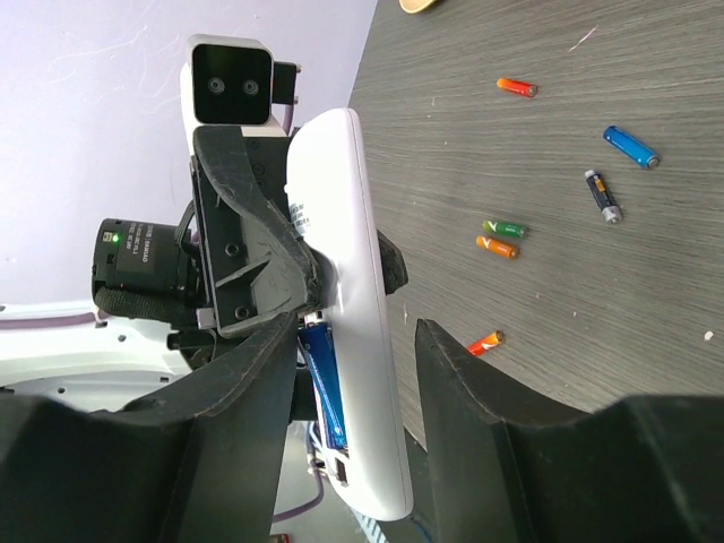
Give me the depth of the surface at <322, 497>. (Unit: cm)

54.5

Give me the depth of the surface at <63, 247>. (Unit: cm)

64.0

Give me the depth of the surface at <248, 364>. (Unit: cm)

9.8

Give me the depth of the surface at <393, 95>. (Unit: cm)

57.7

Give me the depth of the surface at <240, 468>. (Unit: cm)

8.1

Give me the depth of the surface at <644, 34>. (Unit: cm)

29.5

